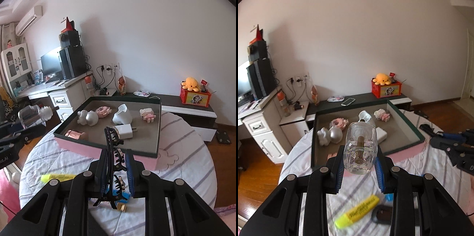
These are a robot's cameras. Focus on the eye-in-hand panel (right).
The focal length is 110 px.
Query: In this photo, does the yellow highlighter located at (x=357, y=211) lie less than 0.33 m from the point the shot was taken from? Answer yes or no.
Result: Yes
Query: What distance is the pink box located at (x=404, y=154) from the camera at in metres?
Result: 0.244 m
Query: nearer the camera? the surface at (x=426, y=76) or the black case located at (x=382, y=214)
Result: The black case located at (x=382, y=214)
